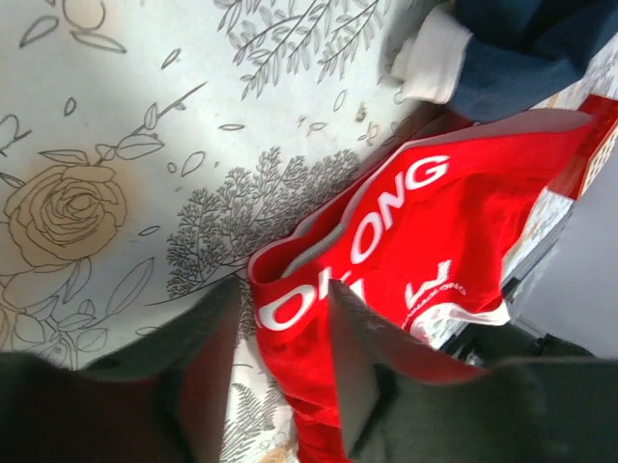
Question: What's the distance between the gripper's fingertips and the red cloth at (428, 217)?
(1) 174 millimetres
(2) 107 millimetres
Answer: (2) 107 millimetres

